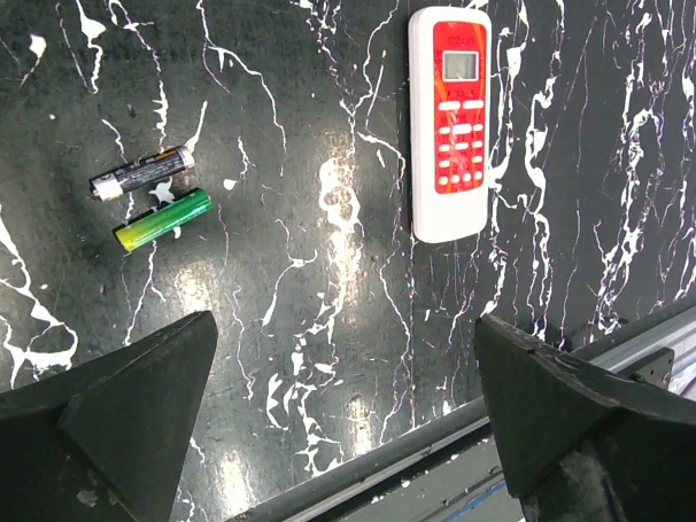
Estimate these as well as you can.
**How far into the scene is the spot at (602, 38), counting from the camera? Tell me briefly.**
The spot at (602, 38) is at a depth of 34.1 cm.

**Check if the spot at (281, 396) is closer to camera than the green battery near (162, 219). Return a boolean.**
false

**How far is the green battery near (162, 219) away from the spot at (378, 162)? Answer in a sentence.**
distance from the green battery near (162, 219) to the spot at (378, 162) is roughly 12.5 cm

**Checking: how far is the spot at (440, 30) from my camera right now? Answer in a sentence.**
Looking through the camera, the spot at (440, 30) is about 24.4 cm away.

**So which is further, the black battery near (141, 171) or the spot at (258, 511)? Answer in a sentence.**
Between the black battery near (141, 171) and the spot at (258, 511), the greater distance from the camera belongs to the spot at (258, 511).

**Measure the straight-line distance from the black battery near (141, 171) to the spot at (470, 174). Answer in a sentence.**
The estimated distance from the spot at (470, 174) to the black battery near (141, 171) is 18.7 cm.

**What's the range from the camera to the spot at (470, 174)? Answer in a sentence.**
Relative to the camera, the spot at (470, 174) sits at a depth of 27.9 cm.

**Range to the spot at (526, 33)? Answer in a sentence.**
In this image, the depth of the spot at (526, 33) is roughly 29.9 cm.

